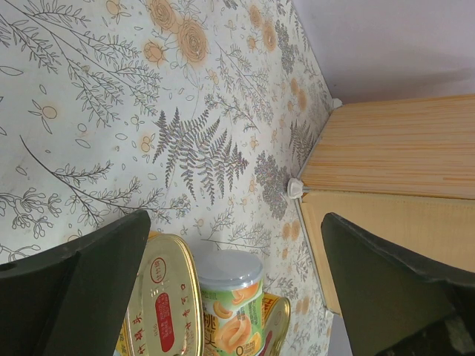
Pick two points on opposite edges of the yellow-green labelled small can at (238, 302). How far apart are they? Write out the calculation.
True size ≈ 5.8 cm
Endpoints: (202, 302), (261, 302)
Apparent size = 261 - 202 = 59 px
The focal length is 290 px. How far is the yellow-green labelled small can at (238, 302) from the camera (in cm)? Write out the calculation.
Distance = focal length * true size / apparent size = 290 * 5.8 / 59 = 28.5 cm
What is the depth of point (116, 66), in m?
0.22
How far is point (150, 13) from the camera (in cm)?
24.6
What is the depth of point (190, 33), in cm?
28.6
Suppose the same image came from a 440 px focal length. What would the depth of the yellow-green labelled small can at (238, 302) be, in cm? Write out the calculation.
Distance = focal length * true size / apparent size = 440 * 5.8 / 59 = 43.3 cm
